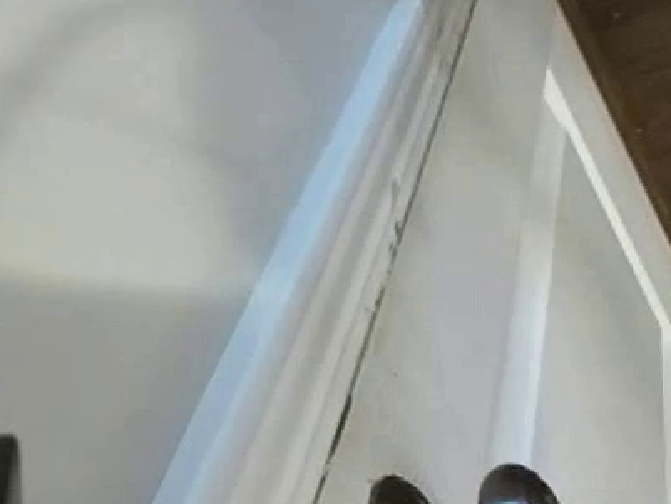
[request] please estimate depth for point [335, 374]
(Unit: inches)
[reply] 18.1
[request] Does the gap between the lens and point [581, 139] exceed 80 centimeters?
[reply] Yes.
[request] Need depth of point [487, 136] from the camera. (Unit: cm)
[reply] 87.9
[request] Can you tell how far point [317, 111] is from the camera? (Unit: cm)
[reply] 57.4
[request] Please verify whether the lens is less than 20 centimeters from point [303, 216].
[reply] No.
